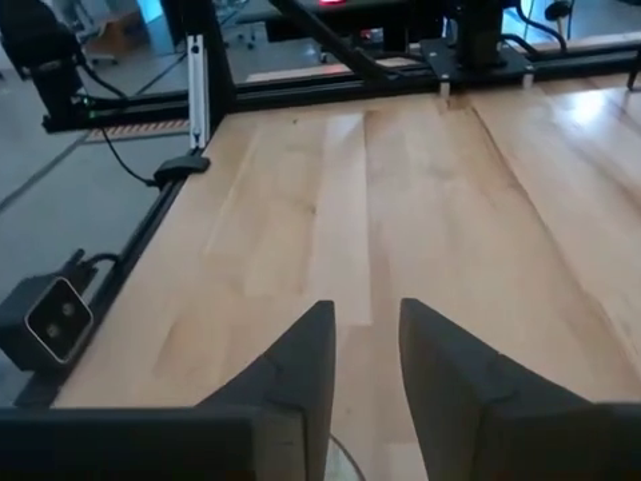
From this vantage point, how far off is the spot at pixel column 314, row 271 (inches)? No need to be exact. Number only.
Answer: 13
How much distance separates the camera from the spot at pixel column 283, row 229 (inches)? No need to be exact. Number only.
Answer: 15
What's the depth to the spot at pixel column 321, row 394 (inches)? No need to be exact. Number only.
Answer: 3
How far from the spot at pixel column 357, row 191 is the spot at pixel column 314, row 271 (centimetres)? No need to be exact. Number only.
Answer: 11
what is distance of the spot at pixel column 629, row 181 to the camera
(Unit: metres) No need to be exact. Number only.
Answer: 0.37
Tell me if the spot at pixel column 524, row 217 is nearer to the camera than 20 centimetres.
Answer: no
